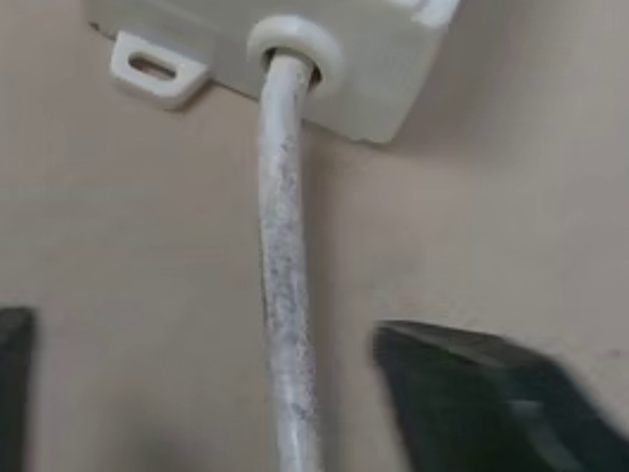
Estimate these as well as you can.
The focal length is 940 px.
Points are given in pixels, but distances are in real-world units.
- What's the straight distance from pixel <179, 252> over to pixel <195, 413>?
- Just about 2.9 centimeters.
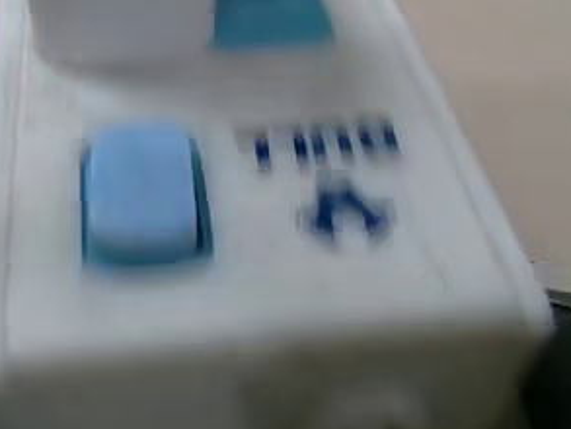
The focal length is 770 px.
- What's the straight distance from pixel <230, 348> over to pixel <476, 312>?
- Just about 2.3 centimeters.
